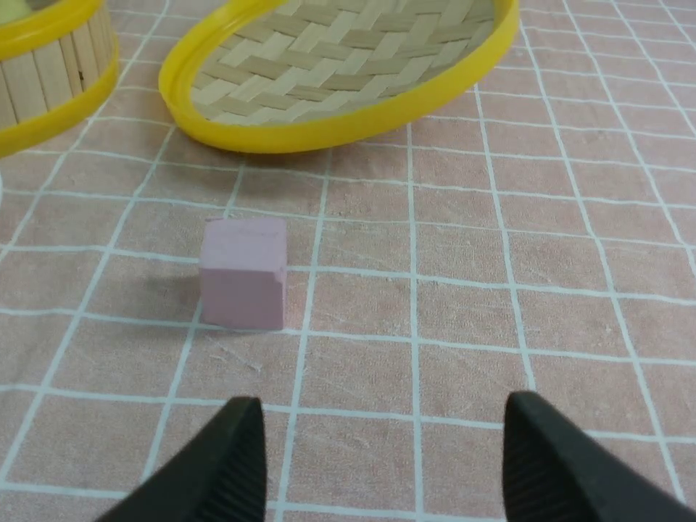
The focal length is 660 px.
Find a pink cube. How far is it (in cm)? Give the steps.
Location: (244, 245)
Edge pixels: (243, 219), (243, 328)
Size in the image = 328 - 219 = 109 px
Real size: about 4.8 cm
Distance from the camera = focal length * real size / size in the image = 660 * 4.8 / 109 = 29.1 cm
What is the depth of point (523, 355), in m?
0.284
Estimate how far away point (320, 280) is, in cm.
31.0
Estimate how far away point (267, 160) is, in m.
0.380
